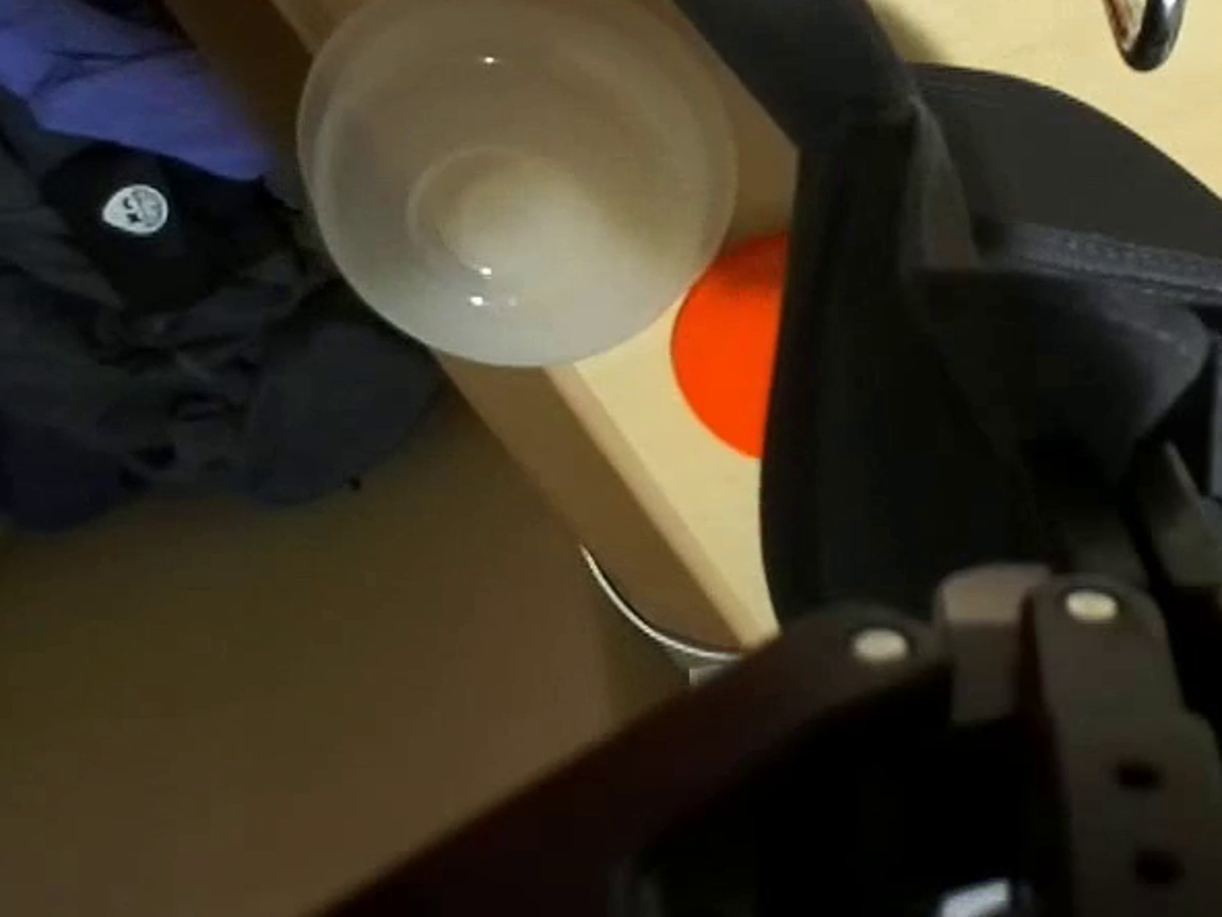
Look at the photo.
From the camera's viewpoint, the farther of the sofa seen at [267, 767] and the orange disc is the sofa.
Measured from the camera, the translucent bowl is 66.7 centimetres away.
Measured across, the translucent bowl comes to 18.8 centimetres.
